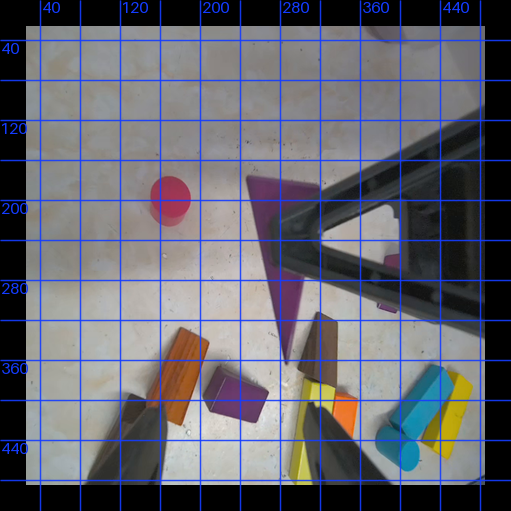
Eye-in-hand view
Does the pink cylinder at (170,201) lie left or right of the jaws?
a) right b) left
b) left
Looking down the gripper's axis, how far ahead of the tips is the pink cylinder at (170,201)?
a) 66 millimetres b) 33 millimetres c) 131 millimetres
c) 131 millimetres
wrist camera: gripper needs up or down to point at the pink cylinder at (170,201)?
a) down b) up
b) up
